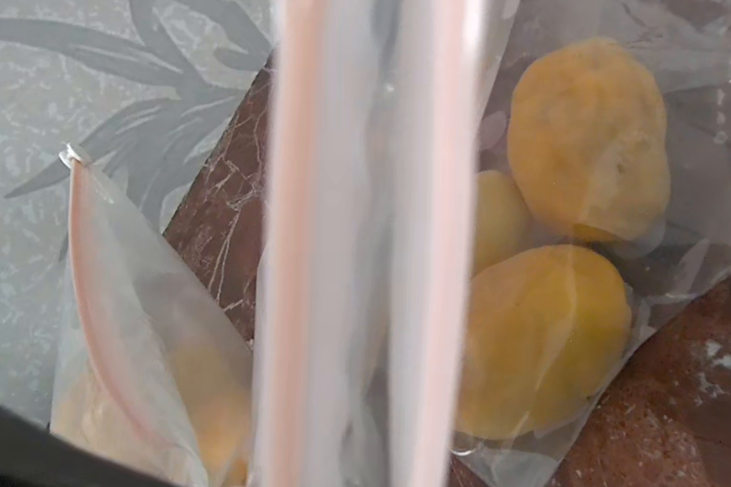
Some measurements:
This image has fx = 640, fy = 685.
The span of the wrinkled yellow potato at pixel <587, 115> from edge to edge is 2.5 inches.
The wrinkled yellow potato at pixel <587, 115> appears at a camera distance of 10.1 inches.
